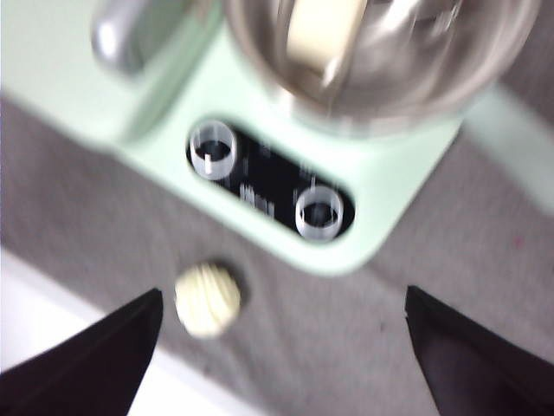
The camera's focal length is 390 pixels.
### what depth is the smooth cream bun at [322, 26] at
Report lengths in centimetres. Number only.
21.4

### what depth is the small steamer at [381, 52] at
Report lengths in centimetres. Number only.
23.6

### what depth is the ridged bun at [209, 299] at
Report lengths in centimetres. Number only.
32.3

